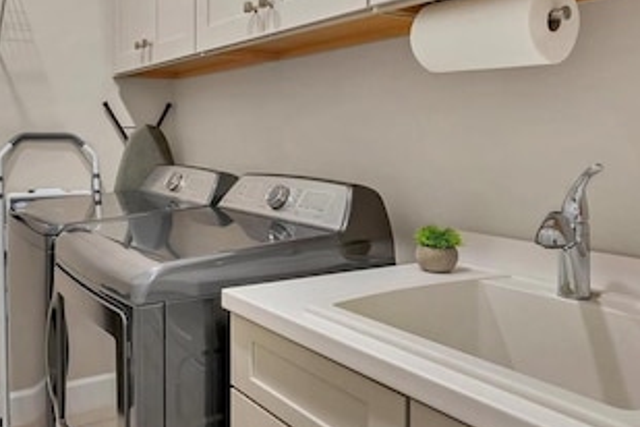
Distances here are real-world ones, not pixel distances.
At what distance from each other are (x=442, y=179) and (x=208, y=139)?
1.22 meters

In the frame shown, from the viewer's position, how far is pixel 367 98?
1.82 meters

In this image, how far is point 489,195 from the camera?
5.04 feet

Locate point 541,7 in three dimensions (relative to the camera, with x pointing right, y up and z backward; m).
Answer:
(0.38, 0.37, -1.14)

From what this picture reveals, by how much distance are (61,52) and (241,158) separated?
1.00 meters

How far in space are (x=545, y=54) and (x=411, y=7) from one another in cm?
31

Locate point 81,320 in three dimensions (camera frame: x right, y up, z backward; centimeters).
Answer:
(-58, -26, -152)

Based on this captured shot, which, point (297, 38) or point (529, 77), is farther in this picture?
point (297, 38)

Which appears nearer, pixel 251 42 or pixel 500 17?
pixel 500 17

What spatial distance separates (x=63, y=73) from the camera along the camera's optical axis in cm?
261

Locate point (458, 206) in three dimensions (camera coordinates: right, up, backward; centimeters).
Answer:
(33, 3, -161)

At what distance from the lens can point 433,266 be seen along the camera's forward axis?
1436mm

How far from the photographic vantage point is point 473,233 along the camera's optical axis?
156 centimetres

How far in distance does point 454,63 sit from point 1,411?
7.56 feet

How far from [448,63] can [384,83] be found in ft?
1.51

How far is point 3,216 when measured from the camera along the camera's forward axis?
96.0 inches

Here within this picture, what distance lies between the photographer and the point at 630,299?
124cm

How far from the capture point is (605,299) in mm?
1234

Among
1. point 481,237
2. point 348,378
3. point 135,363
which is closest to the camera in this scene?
point 348,378

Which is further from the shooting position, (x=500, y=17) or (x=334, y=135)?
(x=334, y=135)

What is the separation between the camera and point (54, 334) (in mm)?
1707

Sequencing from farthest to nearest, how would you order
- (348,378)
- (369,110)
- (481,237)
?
1. (369,110)
2. (481,237)
3. (348,378)

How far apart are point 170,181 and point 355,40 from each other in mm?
1028
